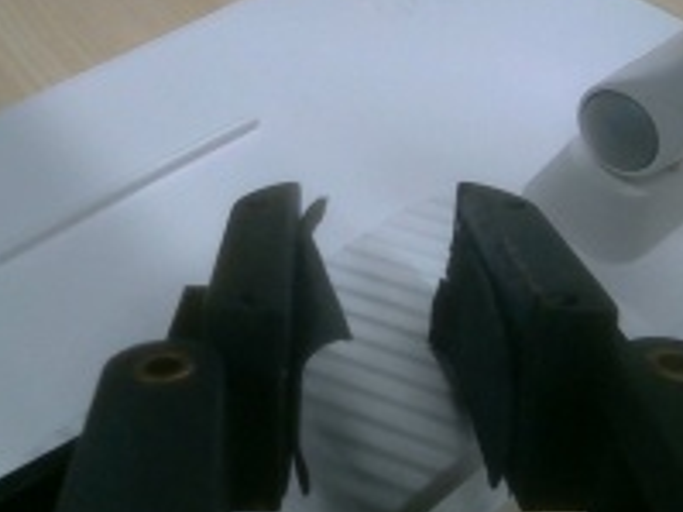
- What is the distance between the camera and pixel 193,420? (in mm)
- about 62 mm
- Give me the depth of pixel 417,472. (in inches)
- about 4.0 in
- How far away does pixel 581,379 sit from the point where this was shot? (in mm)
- about 73 mm
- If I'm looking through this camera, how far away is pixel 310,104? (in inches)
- about 5.9 in
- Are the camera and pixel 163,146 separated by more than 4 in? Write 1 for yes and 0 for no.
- 1
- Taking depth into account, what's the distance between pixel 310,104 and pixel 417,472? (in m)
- about 0.079 m
